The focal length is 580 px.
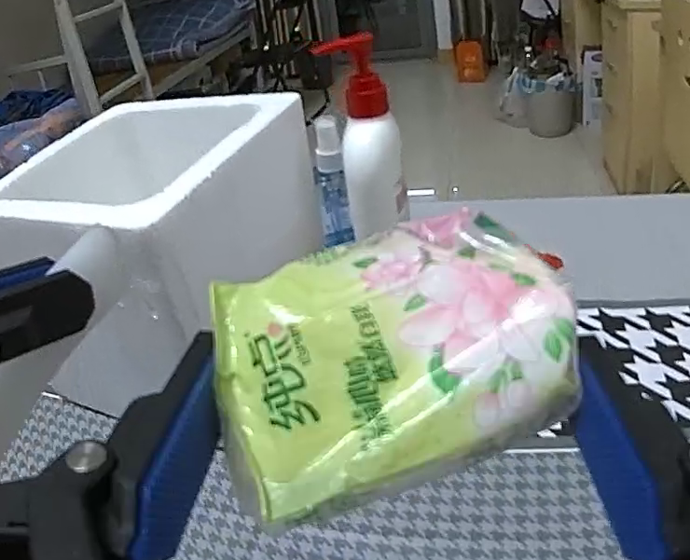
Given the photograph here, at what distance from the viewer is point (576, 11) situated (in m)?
2.242

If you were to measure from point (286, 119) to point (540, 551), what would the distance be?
0.965 ft

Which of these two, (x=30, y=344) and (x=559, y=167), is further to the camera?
(x=559, y=167)

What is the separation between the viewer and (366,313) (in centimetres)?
11.0

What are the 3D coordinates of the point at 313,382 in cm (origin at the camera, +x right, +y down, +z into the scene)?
(-0.6, 1.9, 10.6)

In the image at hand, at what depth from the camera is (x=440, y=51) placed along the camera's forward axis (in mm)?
3739

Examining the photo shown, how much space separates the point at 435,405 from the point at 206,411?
4.2 cm

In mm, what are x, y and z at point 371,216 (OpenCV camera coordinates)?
(17, -42, 375)

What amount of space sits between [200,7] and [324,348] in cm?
371.2

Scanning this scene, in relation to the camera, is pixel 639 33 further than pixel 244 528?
Yes

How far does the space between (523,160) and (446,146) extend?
1.249 ft

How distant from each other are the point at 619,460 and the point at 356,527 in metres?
0.228

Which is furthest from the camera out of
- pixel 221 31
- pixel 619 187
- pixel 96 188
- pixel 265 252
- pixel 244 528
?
pixel 221 31

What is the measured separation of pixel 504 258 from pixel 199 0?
12.509 ft

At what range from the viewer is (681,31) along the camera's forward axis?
94.0 centimetres

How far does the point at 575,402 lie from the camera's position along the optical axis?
10.1 centimetres

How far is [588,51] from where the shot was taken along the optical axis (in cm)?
222.4

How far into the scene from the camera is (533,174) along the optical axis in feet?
7.113

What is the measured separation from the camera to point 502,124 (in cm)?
263.8

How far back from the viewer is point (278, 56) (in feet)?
9.854

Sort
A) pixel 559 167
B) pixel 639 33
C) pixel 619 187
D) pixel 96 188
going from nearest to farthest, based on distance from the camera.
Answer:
pixel 96 188 → pixel 639 33 → pixel 619 187 → pixel 559 167

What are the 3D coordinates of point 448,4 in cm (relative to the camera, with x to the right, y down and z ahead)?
(68.2, -185.4, 349.8)

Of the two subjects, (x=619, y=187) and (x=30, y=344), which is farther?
(x=619, y=187)
